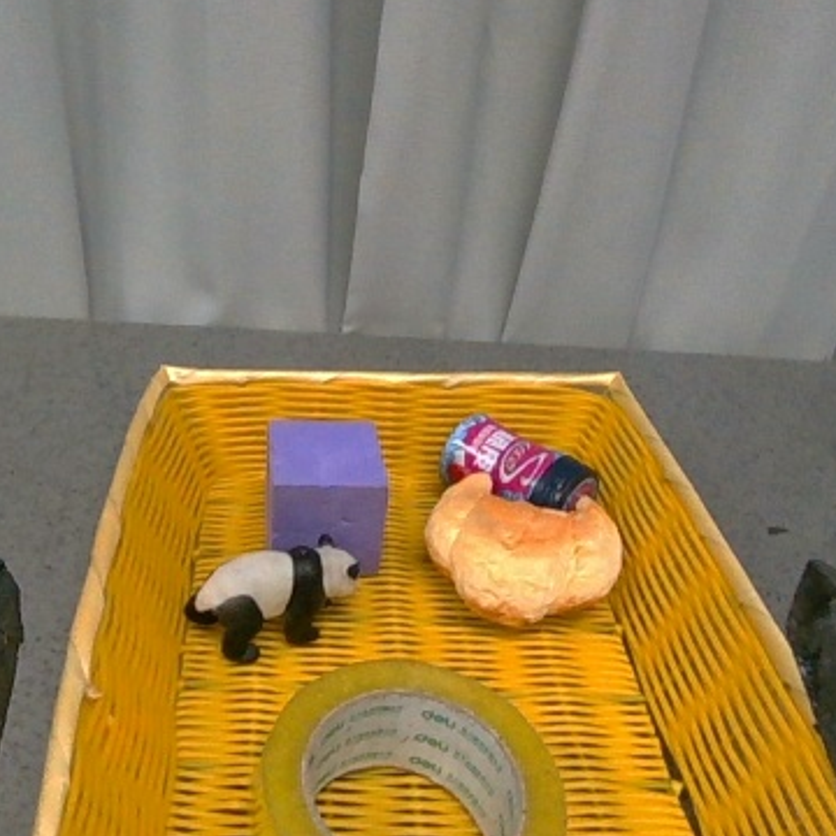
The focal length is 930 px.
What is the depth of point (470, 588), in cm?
44.4
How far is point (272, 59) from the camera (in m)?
0.61
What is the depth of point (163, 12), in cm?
60.1
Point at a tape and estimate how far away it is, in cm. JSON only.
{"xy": [412, 716], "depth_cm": 37.2}
